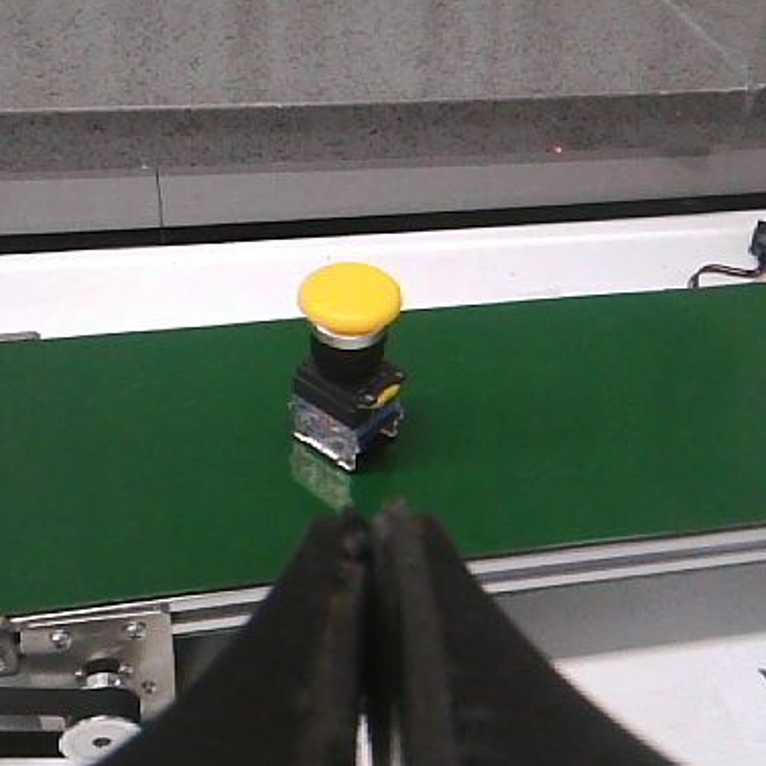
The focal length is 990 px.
(1) How wide is the yellow domed button at pixel [352, 299], for grasping purposes?
Solution: approximately 35 millimeters
